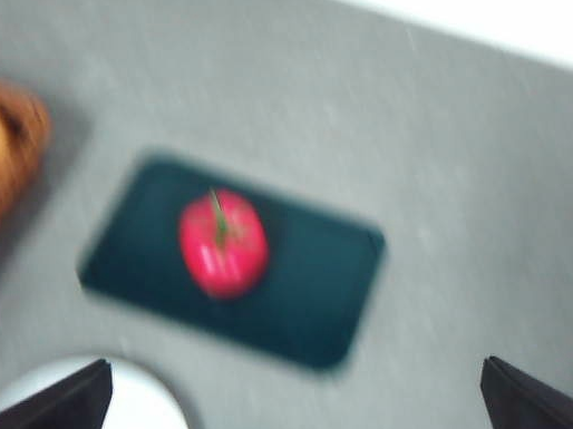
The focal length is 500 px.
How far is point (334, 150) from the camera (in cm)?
54.0
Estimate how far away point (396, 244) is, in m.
0.509
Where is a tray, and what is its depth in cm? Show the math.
Pixel: (311, 290)
Endpoints: (112, 216), (364, 306)
Size in pixels = √((364 - 112)² + (306 - 216)²) = 268 px
True size ≈ 26.0 cm
Depth = focal length × true size / size in pixels = 500 × 26.0 / 268 = 48.5 cm
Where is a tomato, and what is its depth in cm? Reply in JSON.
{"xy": [223, 244], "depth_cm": 42.4}
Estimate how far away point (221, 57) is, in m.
0.570
